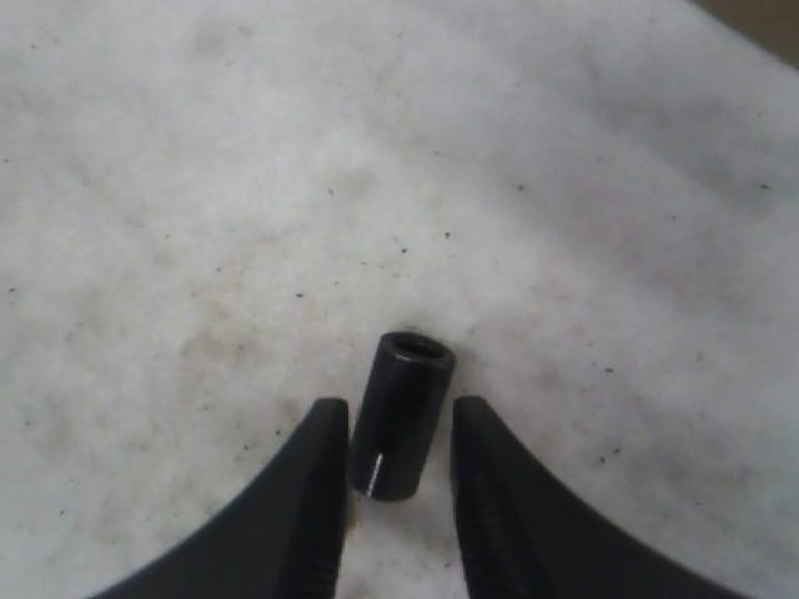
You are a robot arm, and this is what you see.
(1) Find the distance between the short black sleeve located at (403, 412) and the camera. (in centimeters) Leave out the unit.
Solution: 13
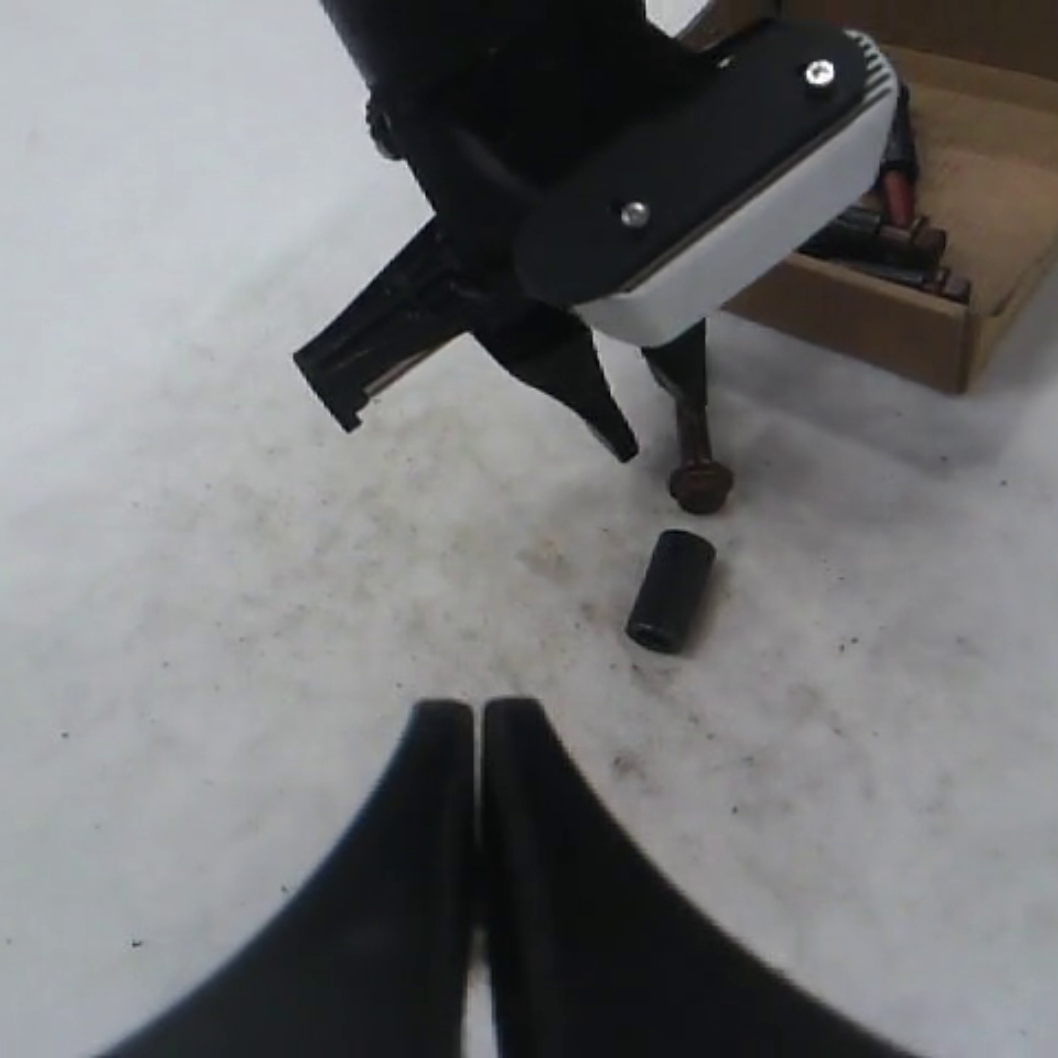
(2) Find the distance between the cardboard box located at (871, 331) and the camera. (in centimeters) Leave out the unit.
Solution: 35
